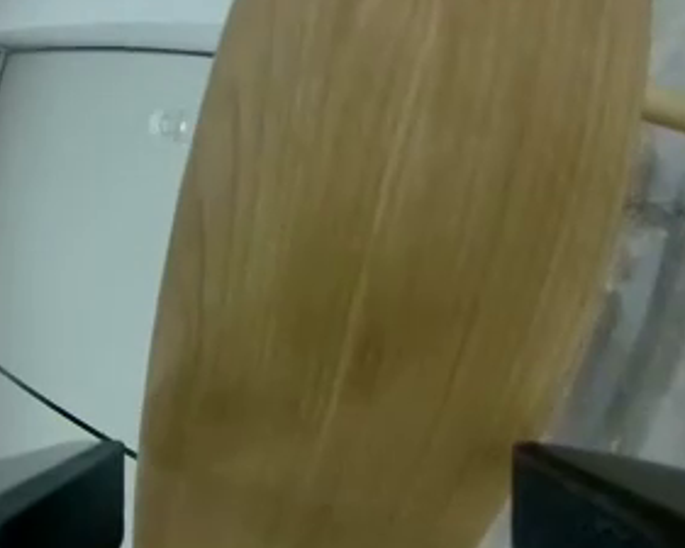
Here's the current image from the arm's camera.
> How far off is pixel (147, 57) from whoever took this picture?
Roughly 125.8cm from the viewpoint.
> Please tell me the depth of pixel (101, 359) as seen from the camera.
Estimated at 143.8cm.
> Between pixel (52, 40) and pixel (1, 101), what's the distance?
Approximately 54.5cm.
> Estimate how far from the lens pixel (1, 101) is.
The depth is 142.0cm.
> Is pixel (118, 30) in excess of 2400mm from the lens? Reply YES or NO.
NO
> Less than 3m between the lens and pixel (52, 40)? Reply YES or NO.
YES
